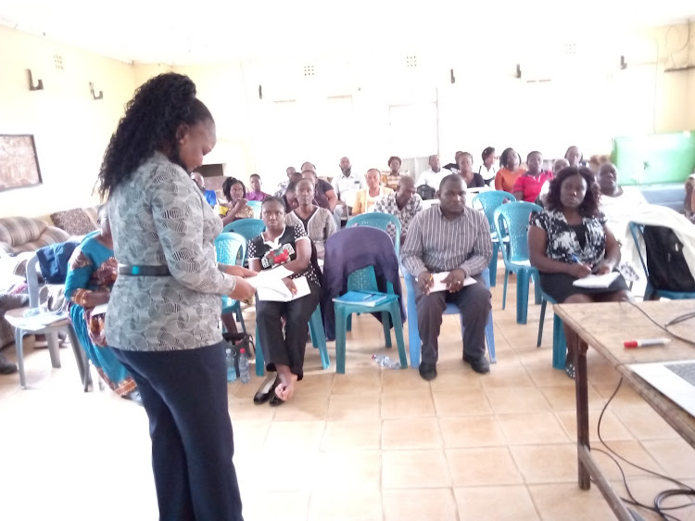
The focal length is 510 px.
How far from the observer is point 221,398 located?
142 cm

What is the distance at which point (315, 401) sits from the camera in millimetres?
2719

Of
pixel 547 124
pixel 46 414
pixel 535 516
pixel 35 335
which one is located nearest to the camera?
pixel 535 516

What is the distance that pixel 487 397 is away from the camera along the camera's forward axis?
8.62 feet

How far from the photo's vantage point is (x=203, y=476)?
144 centimetres

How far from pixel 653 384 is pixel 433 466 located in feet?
3.77

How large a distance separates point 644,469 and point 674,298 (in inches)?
48.7

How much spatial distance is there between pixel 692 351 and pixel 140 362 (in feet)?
4.71

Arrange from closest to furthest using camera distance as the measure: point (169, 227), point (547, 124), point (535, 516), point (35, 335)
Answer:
1. point (169, 227)
2. point (535, 516)
3. point (35, 335)
4. point (547, 124)

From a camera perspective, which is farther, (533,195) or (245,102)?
(245,102)

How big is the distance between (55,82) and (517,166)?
5818mm

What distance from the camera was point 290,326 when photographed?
9.46ft

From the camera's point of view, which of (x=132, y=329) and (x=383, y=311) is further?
(x=383, y=311)

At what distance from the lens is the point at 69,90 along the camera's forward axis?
650 cm

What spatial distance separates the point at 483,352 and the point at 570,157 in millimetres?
4609

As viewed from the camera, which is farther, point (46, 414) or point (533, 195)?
point (533, 195)

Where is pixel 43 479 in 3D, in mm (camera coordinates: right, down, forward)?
(-1339, 964, 2227)

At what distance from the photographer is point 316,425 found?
247 centimetres

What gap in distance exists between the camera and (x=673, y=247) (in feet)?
8.95

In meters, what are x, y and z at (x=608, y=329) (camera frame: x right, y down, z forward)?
(0.77, 0.20, 1.50)

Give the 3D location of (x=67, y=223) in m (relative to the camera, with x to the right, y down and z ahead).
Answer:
(-3.33, -0.43, 6.02)

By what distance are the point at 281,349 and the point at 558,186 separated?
1.88 meters

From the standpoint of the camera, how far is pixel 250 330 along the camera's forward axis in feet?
13.1
